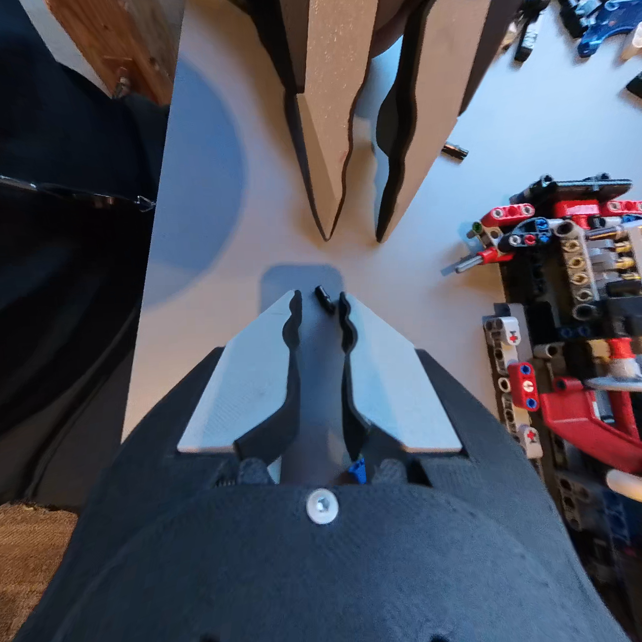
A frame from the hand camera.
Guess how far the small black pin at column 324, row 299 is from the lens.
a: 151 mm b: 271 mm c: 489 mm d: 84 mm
a
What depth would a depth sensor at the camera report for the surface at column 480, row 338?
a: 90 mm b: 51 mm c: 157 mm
c
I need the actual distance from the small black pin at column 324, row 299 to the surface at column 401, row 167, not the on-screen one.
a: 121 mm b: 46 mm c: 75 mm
c
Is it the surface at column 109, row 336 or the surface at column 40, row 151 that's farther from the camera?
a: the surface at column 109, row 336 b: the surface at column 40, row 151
a
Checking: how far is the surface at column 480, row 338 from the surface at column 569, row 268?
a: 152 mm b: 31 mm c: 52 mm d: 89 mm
c
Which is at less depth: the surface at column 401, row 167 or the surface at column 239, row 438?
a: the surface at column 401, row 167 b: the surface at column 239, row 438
b
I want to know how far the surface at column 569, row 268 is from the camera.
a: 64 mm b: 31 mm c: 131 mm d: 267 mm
c
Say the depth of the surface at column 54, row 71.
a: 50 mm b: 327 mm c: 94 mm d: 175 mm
d
